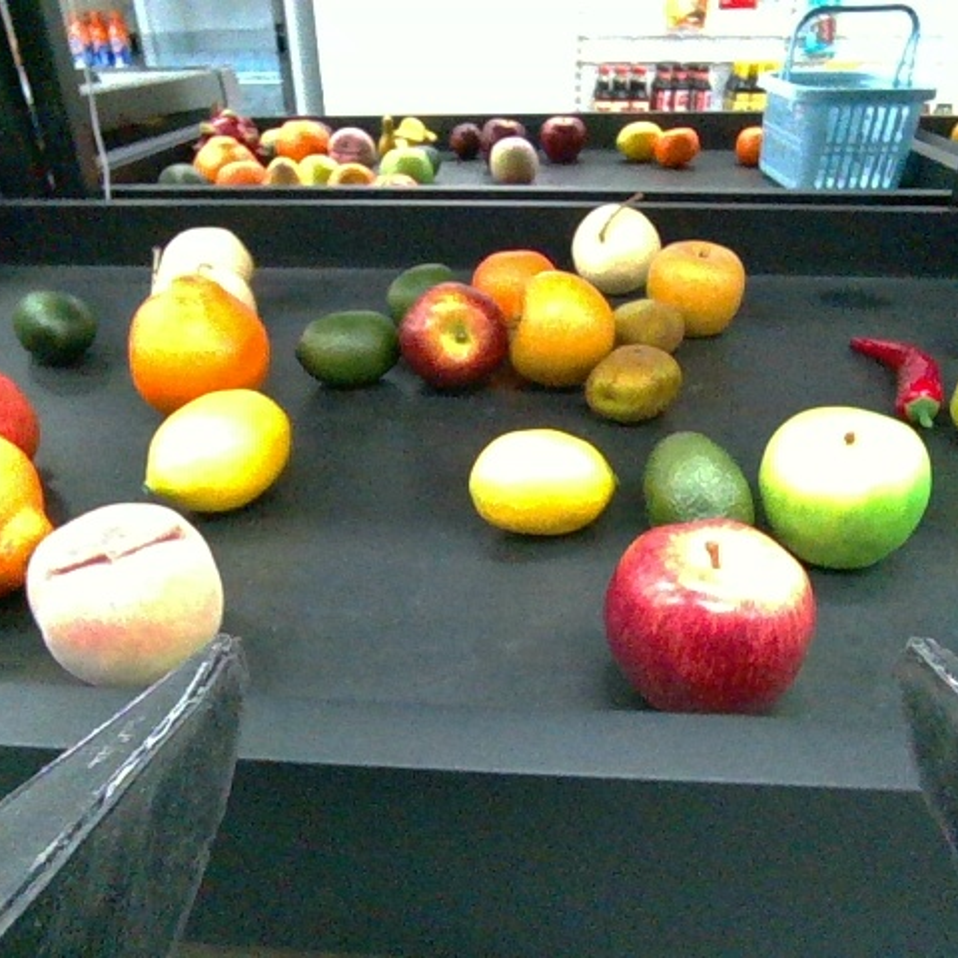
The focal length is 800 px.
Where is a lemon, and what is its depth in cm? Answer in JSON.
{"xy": [541, 479], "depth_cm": 43.8}
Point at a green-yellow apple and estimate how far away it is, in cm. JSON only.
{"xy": [847, 478], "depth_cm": 39.7}
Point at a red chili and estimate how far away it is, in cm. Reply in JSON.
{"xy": [919, 404], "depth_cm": 56.3}
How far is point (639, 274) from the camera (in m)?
0.806
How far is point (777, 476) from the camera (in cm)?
42.2
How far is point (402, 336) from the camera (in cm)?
63.0
